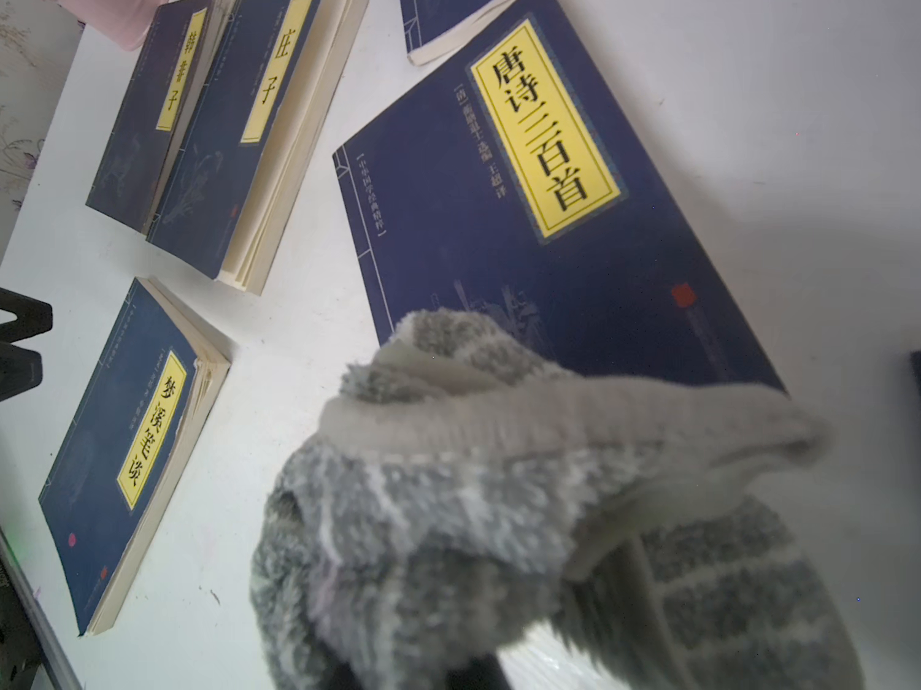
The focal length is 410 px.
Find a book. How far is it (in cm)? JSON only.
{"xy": [157, 376], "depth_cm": 27.4}
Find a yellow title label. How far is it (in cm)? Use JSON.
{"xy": [562, 170], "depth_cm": 17.2}
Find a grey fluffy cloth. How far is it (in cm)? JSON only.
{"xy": [399, 591], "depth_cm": 5.6}
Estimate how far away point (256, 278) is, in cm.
25.1
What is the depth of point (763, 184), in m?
0.143
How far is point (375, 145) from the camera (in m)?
0.224
